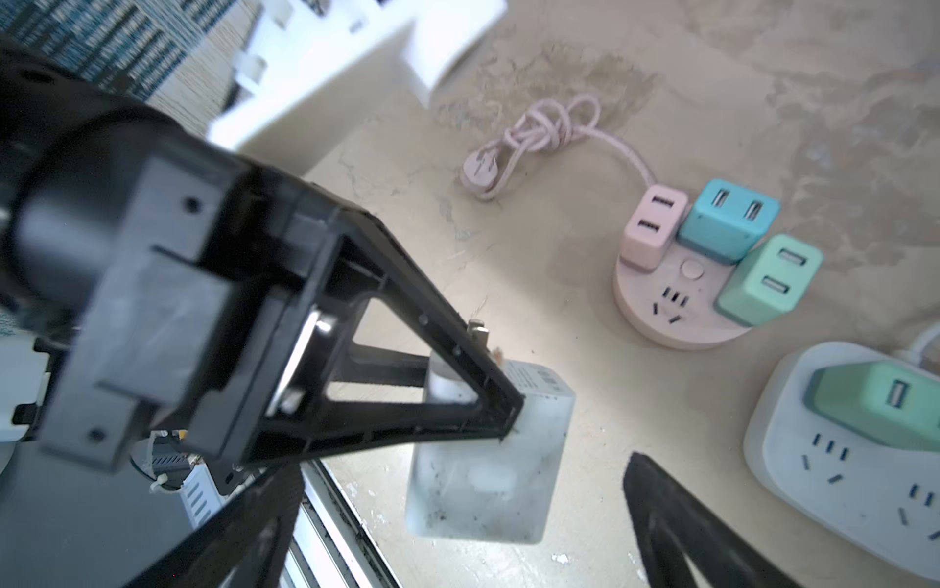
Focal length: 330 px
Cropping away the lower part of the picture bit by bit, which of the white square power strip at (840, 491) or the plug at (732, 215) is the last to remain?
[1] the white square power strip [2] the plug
[2] the plug
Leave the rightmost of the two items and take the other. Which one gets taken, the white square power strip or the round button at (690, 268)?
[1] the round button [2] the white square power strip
[1] the round button
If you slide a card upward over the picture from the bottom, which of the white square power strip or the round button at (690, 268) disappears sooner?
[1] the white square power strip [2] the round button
[1] the white square power strip
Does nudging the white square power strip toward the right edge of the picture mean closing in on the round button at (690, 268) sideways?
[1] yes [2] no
[2] no
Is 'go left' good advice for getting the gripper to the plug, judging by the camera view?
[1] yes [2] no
[2] no
